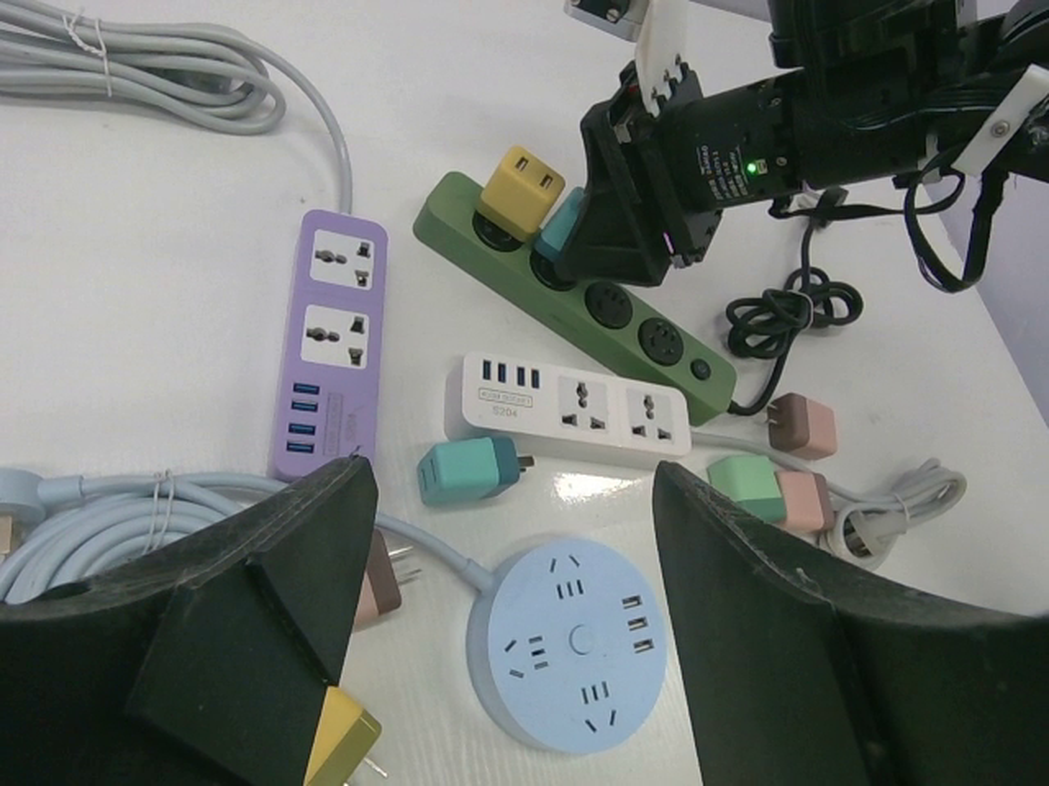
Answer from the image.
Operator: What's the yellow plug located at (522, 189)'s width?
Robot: Roughly 40 millimetres
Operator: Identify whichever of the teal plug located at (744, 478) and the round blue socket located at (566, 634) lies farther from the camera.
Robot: The teal plug
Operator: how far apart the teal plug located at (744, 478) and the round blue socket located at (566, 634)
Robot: Roughly 174 millimetres
